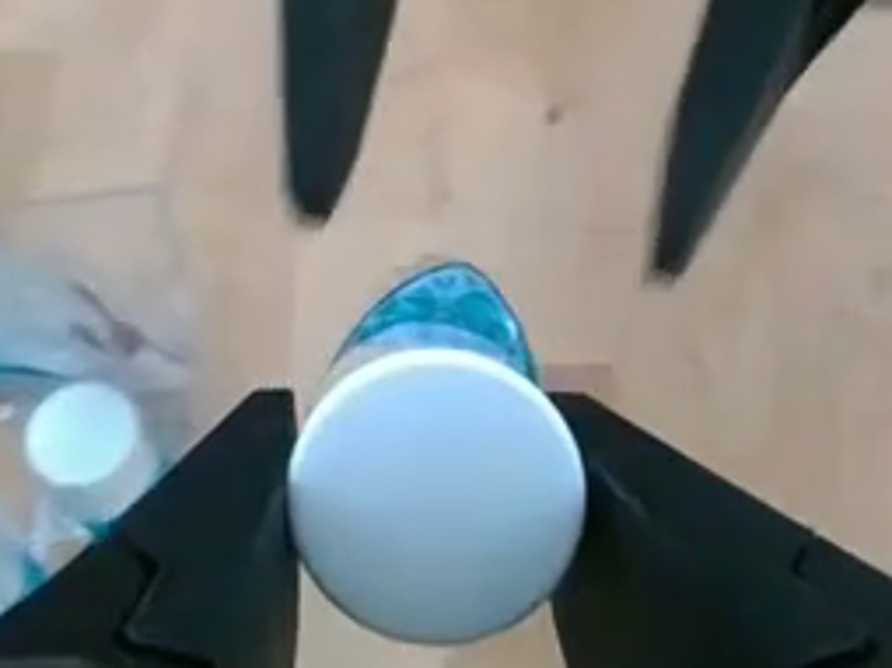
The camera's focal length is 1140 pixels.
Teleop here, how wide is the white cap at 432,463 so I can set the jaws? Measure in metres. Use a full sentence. The width of the white cap at 432,463 is 0.022 metres.
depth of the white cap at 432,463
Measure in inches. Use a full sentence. The z-distance from the camera to the white cap at 432,463 is 3.4 inches.
